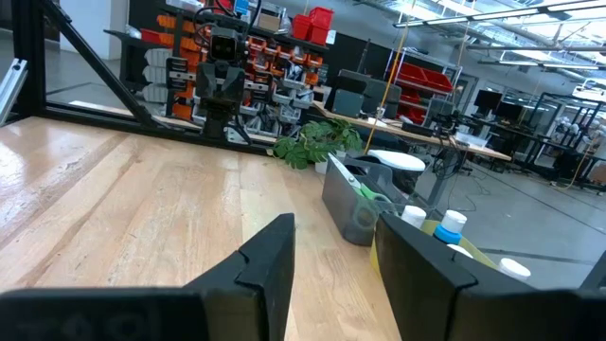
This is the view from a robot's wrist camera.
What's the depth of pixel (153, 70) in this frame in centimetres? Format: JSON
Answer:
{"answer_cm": 192.7}
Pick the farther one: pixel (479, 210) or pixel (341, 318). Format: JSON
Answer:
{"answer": "pixel (479, 210)"}
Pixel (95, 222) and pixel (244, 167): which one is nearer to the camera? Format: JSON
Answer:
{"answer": "pixel (95, 222)"}
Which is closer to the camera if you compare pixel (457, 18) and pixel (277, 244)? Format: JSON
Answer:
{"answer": "pixel (277, 244)"}
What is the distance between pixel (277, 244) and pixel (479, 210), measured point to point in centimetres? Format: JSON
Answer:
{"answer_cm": 306.1}
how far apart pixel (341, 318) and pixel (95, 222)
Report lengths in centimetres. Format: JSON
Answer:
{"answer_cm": 28.4}
